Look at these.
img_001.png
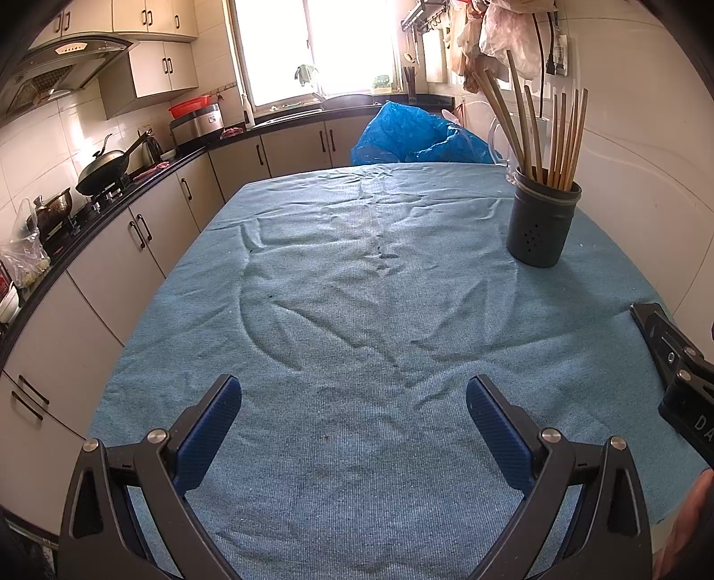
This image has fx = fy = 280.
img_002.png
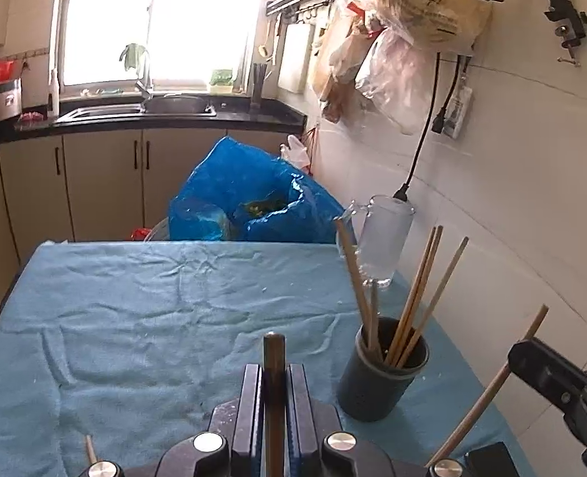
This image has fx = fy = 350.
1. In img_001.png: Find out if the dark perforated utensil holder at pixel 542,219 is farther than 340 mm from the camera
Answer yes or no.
No
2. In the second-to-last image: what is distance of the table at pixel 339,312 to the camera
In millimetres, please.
252 mm
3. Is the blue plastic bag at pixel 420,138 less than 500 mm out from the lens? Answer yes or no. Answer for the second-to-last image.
No
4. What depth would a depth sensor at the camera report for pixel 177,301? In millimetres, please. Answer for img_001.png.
291 mm
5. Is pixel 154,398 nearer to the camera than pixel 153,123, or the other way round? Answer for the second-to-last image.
Pixel 154,398
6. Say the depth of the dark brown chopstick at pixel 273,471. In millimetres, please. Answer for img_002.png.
101 mm
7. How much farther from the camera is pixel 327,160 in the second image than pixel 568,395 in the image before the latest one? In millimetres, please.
1135 mm
